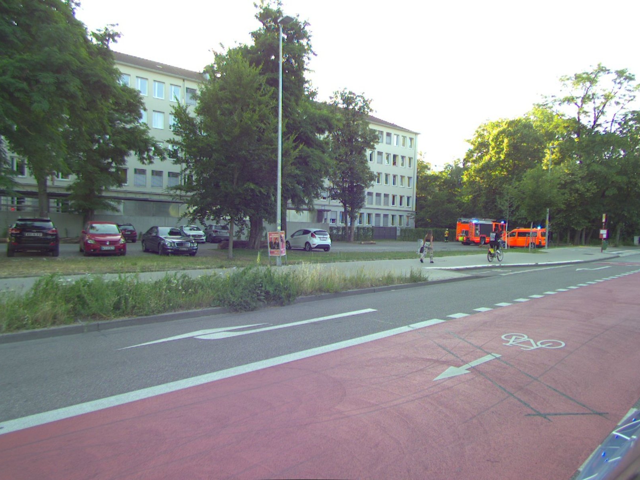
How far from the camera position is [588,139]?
4603cm

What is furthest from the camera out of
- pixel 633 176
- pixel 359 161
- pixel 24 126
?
pixel 633 176

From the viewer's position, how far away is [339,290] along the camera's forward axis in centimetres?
987

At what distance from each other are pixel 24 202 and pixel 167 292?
128ft

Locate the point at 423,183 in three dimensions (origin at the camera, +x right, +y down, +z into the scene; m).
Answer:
(20.35, -10.74, 78.71)

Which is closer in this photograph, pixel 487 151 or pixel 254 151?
pixel 254 151

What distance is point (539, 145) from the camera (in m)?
57.1

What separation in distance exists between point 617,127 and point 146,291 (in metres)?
59.3

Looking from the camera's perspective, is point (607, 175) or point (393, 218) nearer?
point (607, 175)

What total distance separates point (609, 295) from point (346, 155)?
3545 centimetres

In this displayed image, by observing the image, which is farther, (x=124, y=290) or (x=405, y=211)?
(x=405, y=211)

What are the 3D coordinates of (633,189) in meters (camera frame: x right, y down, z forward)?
(36.55, -5.72, 47.57)

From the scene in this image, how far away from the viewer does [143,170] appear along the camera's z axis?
43411 mm

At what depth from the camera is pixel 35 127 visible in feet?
40.9

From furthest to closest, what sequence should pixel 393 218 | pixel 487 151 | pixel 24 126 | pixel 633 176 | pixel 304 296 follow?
pixel 487 151 → pixel 393 218 → pixel 633 176 → pixel 24 126 → pixel 304 296

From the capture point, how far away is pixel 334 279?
1016 centimetres

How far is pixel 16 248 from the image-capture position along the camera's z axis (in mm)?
15719

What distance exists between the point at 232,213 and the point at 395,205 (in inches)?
2083

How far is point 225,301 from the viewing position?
7.90m

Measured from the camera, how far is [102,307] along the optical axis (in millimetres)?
6601

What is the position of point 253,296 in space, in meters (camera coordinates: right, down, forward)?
(-1.41, 1.13, 8.33)

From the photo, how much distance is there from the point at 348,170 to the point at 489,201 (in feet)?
104

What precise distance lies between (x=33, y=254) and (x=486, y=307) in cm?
1843
